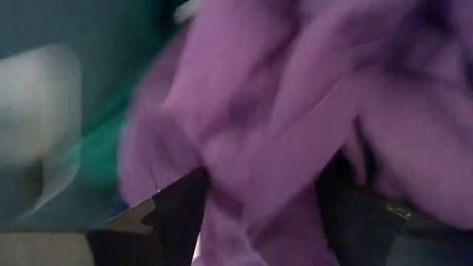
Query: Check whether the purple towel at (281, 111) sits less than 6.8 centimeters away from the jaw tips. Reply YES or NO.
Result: YES
